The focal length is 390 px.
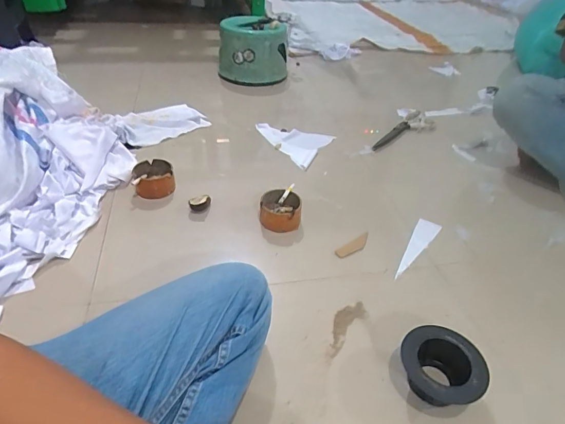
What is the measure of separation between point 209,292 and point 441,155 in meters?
0.87

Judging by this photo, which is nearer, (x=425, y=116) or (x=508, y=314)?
(x=508, y=314)

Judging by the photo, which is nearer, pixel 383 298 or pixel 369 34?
pixel 383 298

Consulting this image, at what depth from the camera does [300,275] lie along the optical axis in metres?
0.69

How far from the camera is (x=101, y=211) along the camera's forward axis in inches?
30.74

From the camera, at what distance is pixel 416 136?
3.828 ft

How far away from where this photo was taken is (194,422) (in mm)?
404

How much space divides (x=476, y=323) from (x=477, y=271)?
5.09 inches

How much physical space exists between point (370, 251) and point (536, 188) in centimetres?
55.3

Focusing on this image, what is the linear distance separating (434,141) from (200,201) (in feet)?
2.44

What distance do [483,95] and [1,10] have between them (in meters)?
1.76

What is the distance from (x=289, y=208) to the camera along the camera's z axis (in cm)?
82.2

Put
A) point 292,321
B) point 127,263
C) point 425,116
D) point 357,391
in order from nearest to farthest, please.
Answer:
1. point 357,391
2. point 292,321
3. point 127,263
4. point 425,116

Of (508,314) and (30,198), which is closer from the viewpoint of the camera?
(508,314)

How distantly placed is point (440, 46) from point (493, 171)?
4.093 ft

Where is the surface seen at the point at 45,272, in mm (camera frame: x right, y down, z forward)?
(-399, 103, 659)

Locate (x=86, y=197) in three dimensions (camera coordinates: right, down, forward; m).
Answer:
(-0.402, -0.029, 0.803)

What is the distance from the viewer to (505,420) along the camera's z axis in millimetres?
516

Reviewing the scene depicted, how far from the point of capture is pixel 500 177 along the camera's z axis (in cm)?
104.2

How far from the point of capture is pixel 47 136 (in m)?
0.84

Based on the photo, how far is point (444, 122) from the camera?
124.5cm

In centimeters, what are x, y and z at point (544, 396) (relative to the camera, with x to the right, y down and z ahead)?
(36.3, 25.6, 54.4)

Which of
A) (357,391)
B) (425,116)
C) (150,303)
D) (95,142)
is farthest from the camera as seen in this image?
(425,116)
